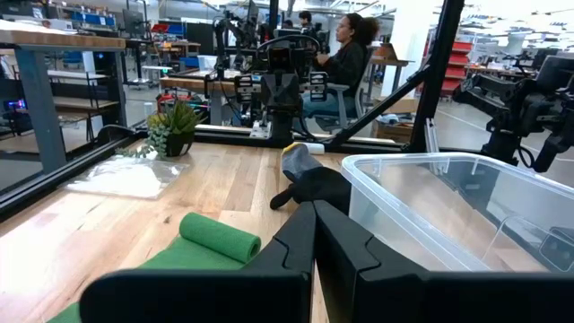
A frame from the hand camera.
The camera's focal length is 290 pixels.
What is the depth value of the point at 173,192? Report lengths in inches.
20.0 inches
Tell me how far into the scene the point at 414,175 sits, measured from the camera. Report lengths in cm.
32.9 centimeters
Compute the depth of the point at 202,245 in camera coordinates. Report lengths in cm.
37.1 centimeters
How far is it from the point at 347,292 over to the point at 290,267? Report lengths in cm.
1.7 centimeters
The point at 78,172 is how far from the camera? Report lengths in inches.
21.4 inches
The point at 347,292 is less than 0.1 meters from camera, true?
yes
